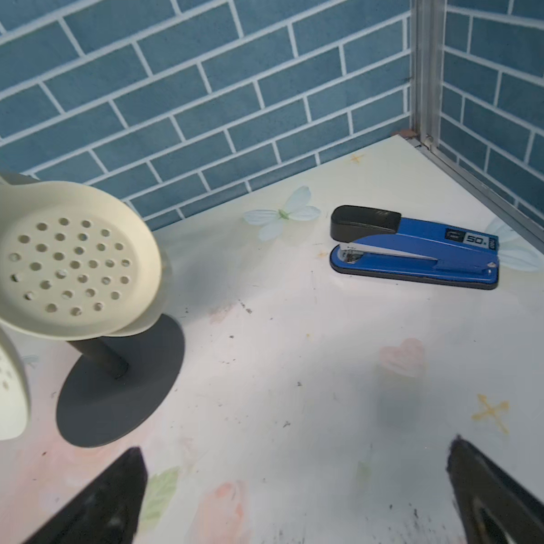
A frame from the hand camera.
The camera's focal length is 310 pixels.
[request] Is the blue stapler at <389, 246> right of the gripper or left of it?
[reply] Right, that's it.
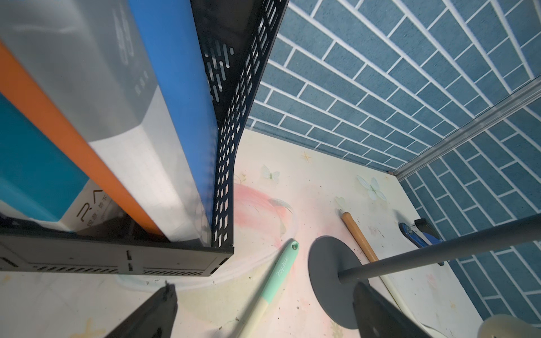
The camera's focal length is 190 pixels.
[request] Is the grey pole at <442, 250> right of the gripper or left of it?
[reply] Right, that's it.
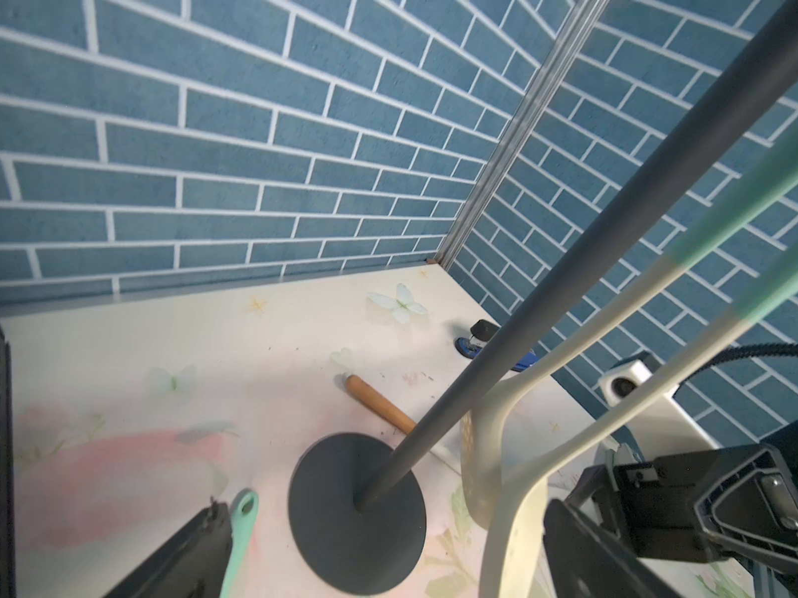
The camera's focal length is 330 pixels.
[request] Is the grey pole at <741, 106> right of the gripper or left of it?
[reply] Right, that's it.
